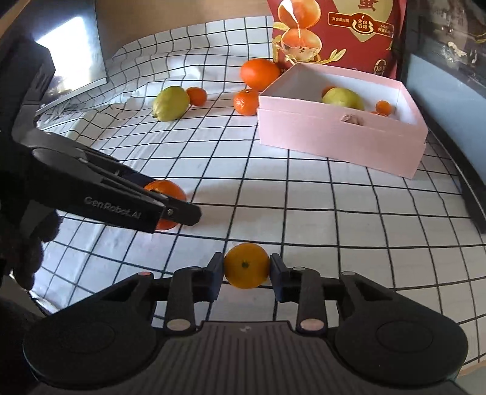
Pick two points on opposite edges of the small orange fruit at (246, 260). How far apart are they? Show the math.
Actual size ~ 2.7 cm
Edges: (246, 243), (246, 288)
Apparent size = 288 - 243 = 45 px
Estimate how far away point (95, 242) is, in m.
0.204
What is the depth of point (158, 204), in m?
0.126
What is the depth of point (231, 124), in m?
0.329
